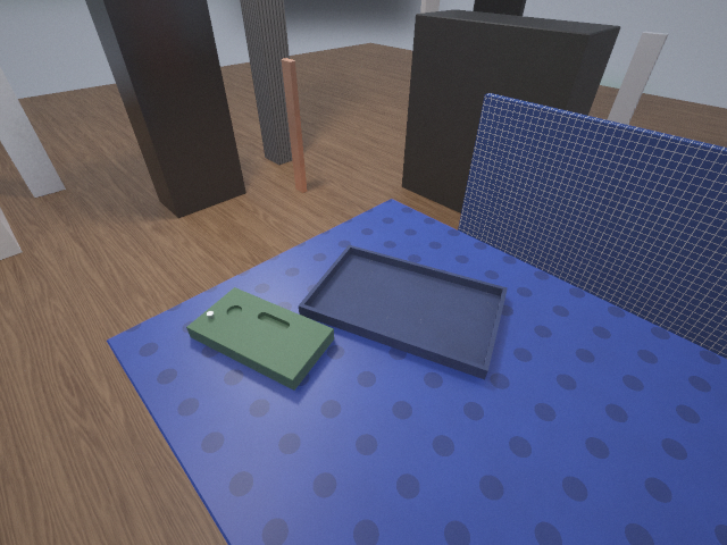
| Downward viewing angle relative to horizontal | 40 deg |
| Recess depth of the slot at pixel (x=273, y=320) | 7 mm |
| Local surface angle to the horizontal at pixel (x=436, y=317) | 0 deg |
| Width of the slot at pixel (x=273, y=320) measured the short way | 13 mm |
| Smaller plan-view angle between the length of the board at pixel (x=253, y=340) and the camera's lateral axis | 28 deg |
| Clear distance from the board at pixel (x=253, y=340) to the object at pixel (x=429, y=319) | 13 mm |
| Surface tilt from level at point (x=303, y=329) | 0 deg |
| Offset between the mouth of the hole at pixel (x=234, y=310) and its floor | 5 mm |
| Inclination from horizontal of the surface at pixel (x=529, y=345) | 0 deg |
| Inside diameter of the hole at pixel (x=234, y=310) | 19 mm |
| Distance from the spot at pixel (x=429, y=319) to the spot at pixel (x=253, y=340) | 219 mm |
